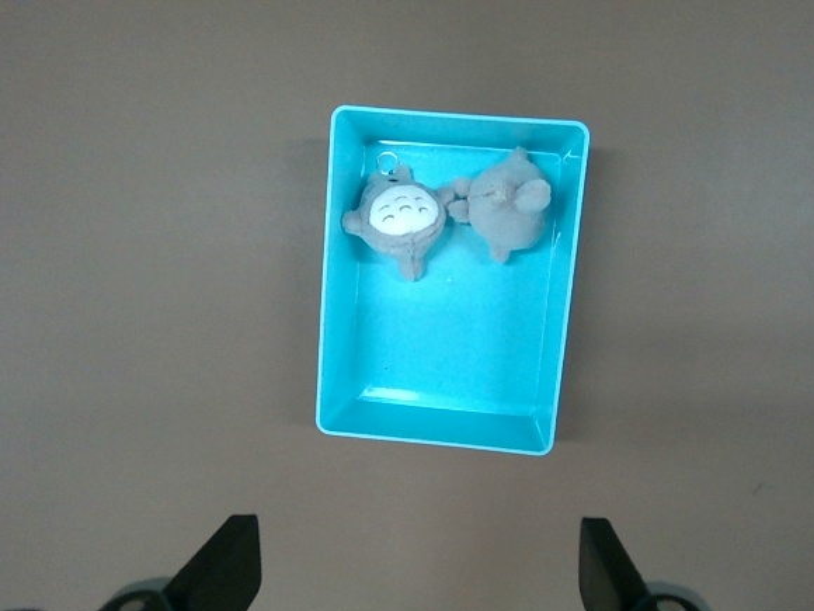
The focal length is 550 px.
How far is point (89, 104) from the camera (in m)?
0.616
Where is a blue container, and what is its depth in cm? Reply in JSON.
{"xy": [347, 351], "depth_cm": 62.2}
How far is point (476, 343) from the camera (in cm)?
63.6
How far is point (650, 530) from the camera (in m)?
0.662
